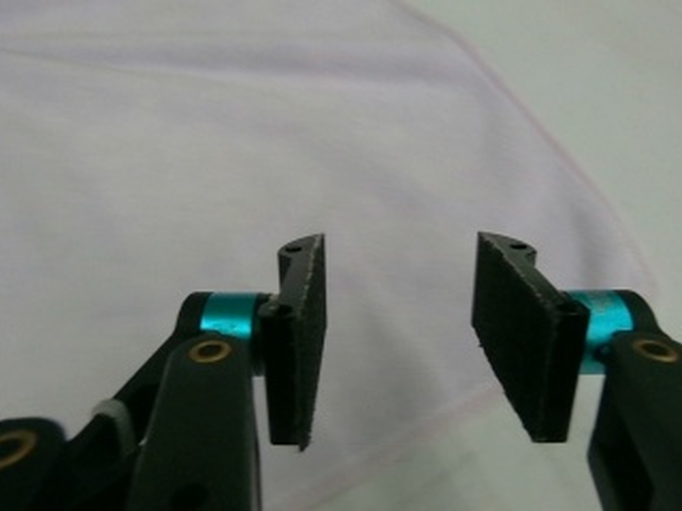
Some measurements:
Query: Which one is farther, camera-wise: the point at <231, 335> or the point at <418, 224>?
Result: point at <418, 224>
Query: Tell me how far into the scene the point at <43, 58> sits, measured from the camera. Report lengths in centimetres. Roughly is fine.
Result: 24
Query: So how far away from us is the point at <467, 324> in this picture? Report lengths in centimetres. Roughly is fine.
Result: 16
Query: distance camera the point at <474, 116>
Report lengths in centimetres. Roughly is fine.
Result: 21
